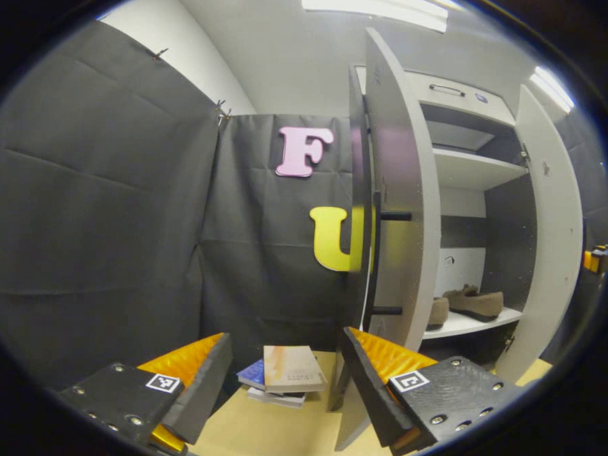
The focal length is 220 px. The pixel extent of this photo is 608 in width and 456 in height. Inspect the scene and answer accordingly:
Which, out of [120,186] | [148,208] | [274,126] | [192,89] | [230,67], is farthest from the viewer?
[230,67]

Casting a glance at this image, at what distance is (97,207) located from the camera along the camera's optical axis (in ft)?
1.51

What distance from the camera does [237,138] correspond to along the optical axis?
45.20 inches

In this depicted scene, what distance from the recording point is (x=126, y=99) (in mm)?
474

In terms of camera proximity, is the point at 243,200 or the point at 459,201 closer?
the point at 459,201

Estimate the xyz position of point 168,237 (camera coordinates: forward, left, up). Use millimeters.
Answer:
(801, 576, -47)

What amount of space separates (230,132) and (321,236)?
88.8 cm

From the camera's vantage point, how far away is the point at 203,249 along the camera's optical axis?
3.342ft

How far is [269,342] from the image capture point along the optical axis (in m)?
0.98

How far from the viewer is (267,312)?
3.282ft

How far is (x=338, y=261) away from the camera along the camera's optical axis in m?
1.05

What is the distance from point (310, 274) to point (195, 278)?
574 millimetres

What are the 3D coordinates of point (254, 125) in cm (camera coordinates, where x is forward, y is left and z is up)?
(117.2, 29.0, 71.4)

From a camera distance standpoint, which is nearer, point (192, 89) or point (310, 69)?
point (192, 89)

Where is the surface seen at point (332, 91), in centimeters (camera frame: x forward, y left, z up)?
(243.9, -45.0, 212.4)

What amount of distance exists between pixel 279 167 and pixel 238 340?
1080 millimetres

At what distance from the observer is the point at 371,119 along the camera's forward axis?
413 mm

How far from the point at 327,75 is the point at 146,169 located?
2.60 metres

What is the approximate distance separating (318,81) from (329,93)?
0.29 metres

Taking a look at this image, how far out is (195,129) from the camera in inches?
37.19

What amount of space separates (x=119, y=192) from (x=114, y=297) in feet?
1.39

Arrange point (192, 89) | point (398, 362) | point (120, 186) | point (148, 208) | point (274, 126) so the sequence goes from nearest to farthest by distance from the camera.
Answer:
point (398, 362) → point (120, 186) → point (148, 208) → point (192, 89) → point (274, 126)

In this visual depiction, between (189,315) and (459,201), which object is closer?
(459,201)
